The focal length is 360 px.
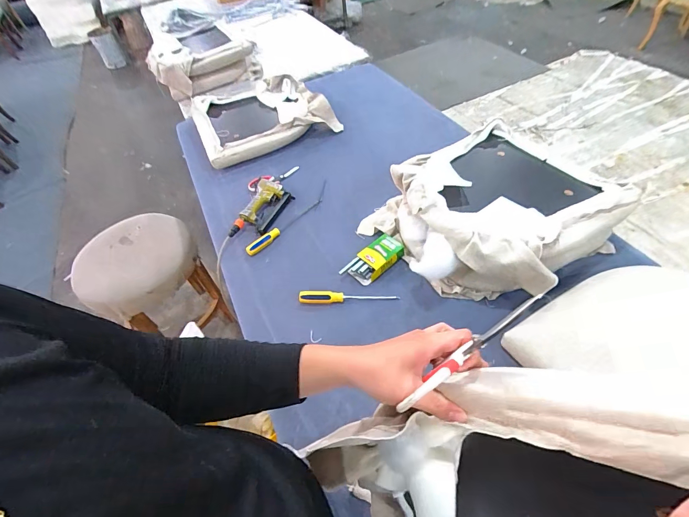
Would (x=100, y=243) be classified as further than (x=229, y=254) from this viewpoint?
Yes

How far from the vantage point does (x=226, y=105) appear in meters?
1.581

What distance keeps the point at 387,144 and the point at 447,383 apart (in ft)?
3.912

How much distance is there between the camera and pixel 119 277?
4.415ft

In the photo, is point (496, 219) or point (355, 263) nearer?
point (496, 219)

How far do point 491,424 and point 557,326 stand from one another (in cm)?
52.7

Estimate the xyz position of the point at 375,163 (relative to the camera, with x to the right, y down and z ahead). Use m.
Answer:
(0.116, -0.359, 1.353)

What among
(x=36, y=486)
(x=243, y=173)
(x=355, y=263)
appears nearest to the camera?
(x=36, y=486)

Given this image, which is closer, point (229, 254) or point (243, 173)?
point (229, 254)

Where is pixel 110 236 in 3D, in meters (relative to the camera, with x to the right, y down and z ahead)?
(-0.913, -0.087, 1.390)

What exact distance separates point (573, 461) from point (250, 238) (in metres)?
0.899

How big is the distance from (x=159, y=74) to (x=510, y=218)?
1.822m

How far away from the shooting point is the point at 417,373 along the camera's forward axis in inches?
15.53

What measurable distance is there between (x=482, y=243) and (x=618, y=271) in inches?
12.72

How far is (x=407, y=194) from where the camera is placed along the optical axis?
957mm

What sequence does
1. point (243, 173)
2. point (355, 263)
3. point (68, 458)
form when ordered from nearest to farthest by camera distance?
1. point (68, 458)
2. point (355, 263)
3. point (243, 173)

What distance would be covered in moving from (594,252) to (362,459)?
2.747 feet

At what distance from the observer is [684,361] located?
0.711m

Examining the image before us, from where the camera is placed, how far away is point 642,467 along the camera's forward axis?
0.282 metres

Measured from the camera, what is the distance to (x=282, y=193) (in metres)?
1.196

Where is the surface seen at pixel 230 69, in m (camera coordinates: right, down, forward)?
(-0.614, -1.020, 1.929)

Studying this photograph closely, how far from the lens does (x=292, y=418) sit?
75.2 cm

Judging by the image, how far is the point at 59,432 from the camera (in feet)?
0.688
